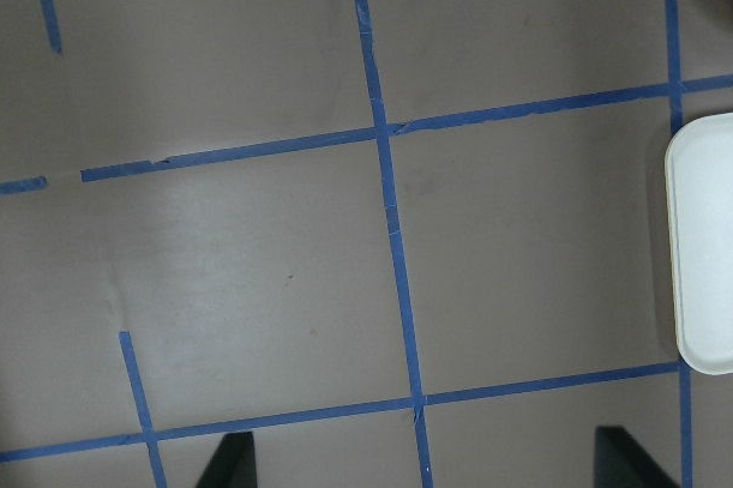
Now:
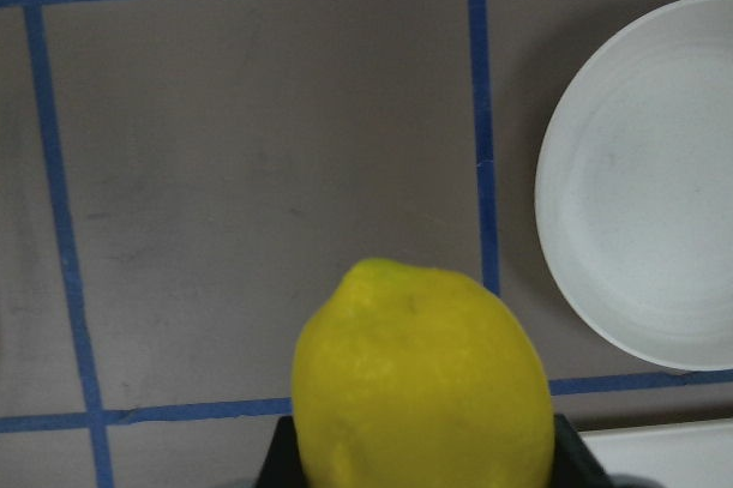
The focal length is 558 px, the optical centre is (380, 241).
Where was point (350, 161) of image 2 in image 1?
out of view
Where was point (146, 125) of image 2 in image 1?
out of view
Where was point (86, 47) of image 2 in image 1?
out of view
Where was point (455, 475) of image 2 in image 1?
out of view
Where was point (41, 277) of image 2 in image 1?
[342, 22]
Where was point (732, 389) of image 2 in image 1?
out of view
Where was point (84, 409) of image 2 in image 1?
[373, 124]
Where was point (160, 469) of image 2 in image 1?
[428, 168]
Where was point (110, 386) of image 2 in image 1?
[392, 105]
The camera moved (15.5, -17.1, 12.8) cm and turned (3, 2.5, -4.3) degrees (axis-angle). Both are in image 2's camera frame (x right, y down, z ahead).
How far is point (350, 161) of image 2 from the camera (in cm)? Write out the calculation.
Same point in image 1: out of view, so can't triangulate
Depth by eye ≈ 31.1 cm
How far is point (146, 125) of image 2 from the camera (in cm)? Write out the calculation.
Same point in image 1: out of view, so can't triangulate
Depth by eye ≈ 30.5 cm
